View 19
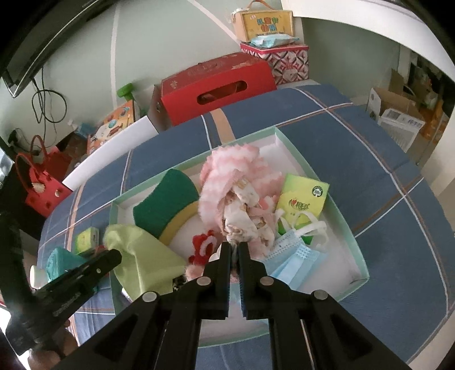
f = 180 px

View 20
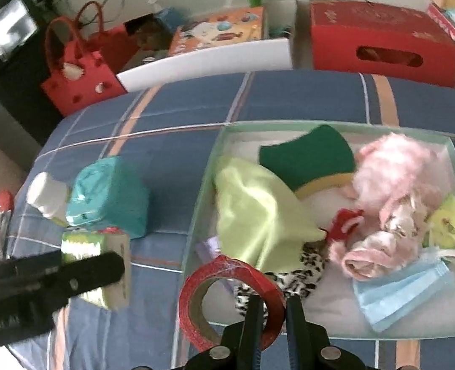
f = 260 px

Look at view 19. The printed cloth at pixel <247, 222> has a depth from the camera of 13.4 centimetres.
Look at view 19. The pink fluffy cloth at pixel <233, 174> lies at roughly 16.3 centimetres from the camera.
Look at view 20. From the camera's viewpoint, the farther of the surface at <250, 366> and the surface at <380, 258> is the surface at <380, 258>.
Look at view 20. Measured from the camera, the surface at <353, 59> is 45.4 centimetres away.
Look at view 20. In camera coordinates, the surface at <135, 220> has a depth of 30.2 centimetres.
